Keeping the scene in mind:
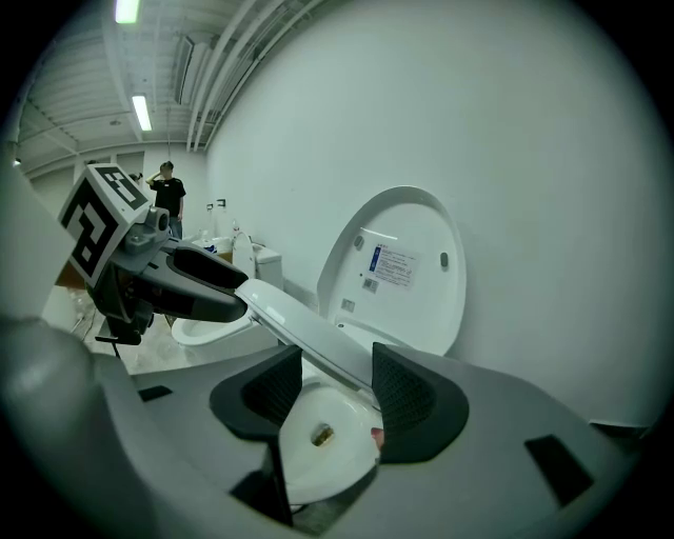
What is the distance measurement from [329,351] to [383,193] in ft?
1.53

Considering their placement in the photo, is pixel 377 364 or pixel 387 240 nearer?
pixel 377 364

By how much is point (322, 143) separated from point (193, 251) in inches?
30.79

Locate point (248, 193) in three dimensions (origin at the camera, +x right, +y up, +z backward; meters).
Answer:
(-0.821, 0.694, -1.299)

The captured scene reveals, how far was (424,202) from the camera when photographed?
40.7 centimetres

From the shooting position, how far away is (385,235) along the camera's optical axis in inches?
18.88

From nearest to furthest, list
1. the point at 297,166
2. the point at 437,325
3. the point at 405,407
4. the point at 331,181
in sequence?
the point at 405,407 → the point at 437,325 → the point at 331,181 → the point at 297,166

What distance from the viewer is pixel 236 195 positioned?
152.2 centimetres

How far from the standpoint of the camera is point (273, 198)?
1.02 meters

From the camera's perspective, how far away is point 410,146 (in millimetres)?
428

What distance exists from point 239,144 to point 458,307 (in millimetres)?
2262

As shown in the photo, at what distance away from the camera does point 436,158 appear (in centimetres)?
38.8

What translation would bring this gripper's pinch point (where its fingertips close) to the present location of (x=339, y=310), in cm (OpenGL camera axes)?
(2.1, -10.3, -46.2)

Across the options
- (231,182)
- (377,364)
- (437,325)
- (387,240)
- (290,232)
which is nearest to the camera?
(377,364)

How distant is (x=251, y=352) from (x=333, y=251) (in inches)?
27.91

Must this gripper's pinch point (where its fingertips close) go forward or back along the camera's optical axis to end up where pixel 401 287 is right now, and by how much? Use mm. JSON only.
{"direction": "forward", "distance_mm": 345}

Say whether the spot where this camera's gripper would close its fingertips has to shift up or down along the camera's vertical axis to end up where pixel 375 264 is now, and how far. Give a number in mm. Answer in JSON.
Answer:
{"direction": "up", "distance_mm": 61}

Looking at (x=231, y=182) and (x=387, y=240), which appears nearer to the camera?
(x=387, y=240)

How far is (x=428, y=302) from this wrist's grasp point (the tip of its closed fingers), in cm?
40.4

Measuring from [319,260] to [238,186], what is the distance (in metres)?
1.42

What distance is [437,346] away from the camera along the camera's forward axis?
1.185ft

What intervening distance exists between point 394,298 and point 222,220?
2611mm

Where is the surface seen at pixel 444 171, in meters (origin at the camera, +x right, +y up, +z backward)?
(0.331, 0.292, -0.383)

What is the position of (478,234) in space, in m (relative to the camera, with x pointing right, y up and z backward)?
(0.410, 0.095, -0.362)

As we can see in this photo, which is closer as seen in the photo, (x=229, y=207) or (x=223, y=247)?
(x=223, y=247)

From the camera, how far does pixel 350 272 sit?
545mm

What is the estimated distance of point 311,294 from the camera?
0.93 meters
